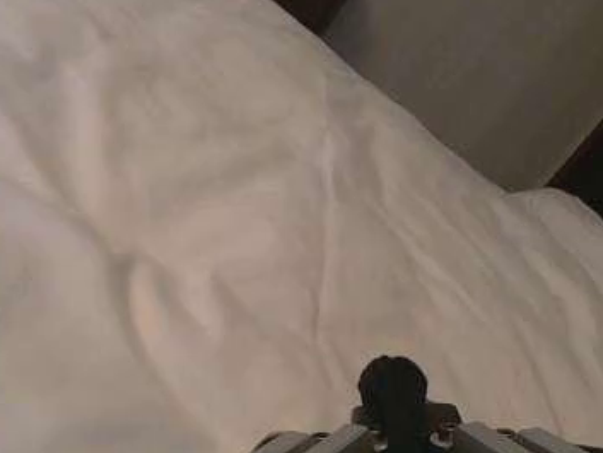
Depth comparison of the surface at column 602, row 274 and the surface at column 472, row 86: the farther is the surface at column 472, row 86.
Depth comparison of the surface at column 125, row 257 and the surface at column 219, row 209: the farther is the surface at column 219, row 209.
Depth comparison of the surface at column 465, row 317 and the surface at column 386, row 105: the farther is the surface at column 386, row 105.
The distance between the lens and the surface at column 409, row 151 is 100 cm.
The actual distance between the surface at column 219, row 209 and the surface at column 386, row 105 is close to 88 cm.
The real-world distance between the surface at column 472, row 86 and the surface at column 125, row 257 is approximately 334 cm.
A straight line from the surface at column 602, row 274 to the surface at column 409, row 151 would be 55 cm long.
